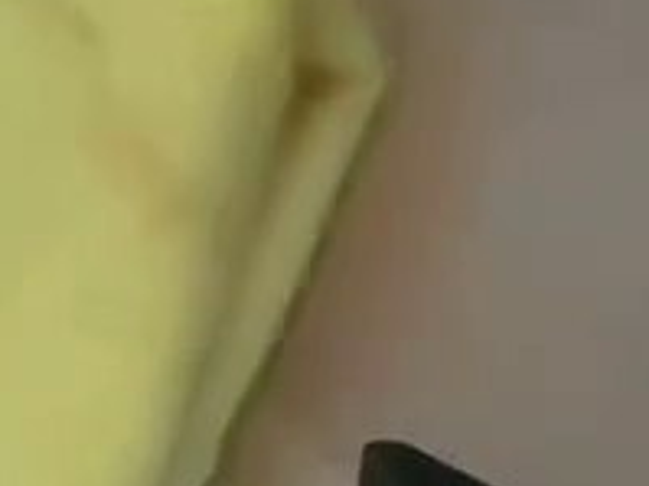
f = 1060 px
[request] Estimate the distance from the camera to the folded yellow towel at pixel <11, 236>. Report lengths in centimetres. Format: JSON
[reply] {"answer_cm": 18.5}
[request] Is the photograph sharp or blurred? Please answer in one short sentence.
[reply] The photograph is blurred.
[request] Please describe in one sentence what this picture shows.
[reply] The picture is a blurry close-up of a yellow, soft-looking item, possibly cloth, on a plain greyish-brown surface, with a dark tip visible at the bottom edge.
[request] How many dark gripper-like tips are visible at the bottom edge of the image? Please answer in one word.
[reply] One
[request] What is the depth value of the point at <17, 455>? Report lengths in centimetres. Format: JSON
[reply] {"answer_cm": 18.3}
